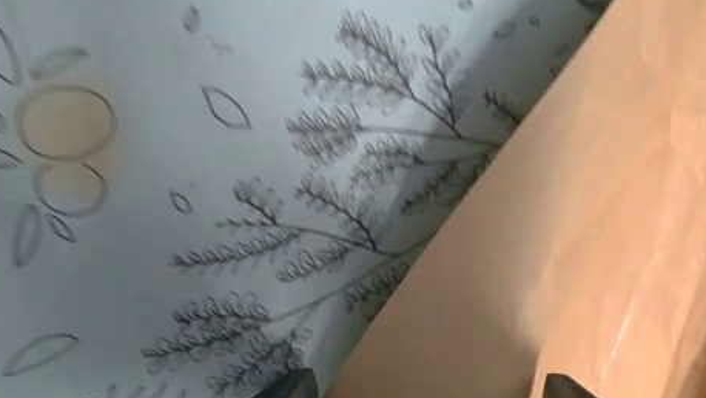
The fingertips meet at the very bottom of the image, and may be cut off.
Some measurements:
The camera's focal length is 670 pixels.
Is the target, the paper at (x=148, y=127), left or right of where the fingers are? left
